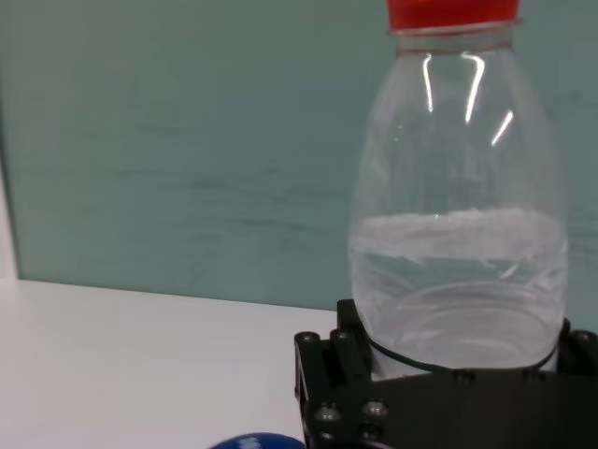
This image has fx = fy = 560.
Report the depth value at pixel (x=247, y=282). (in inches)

Roughly 27.4 in from the viewpoint.

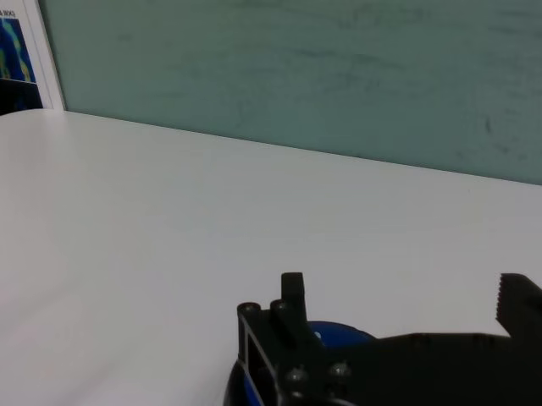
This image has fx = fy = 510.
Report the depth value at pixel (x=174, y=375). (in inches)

Roughly 10.9 in from the viewpoint.

